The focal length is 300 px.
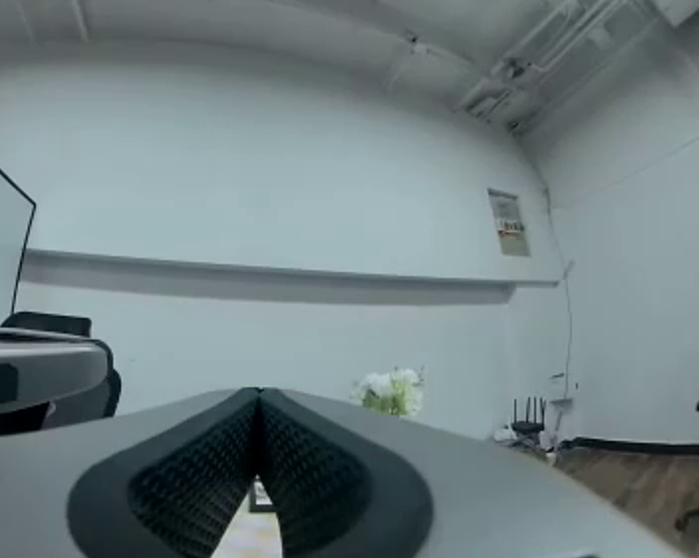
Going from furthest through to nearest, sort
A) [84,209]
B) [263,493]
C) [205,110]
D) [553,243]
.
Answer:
1. [553,243]
2. [205,110]
3. [84,209]
4. [263,493]

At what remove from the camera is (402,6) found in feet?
5.659

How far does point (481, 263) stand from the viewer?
2.188 m

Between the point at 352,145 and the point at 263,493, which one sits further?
the point at 352,145

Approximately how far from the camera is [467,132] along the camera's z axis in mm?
2535

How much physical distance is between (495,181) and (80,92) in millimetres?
3185

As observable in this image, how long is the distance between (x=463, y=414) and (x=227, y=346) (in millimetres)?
1641

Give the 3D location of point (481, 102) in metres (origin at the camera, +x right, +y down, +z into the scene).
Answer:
(1.285, -1.565, 2.511)

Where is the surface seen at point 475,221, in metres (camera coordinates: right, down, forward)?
(0.958, -0.414, 2.261)

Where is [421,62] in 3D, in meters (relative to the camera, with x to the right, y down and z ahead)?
(0.656, -1.678, 2.094)

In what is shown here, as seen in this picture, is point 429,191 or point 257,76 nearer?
point 257,76

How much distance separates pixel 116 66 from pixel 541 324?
374.6 cm

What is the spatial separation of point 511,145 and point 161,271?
3.274 m

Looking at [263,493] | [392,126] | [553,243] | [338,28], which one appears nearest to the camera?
[263,493]

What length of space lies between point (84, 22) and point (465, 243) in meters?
3.044

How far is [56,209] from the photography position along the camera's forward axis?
1020 millimetres

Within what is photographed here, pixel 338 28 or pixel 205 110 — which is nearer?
pixel 205 110

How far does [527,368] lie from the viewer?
93.14 inches

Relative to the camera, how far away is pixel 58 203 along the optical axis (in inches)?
40.50

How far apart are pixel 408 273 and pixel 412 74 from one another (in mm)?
1658

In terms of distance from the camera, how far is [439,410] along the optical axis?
6.449 feet

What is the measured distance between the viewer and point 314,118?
5.958ft

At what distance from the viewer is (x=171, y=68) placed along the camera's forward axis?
1.436m
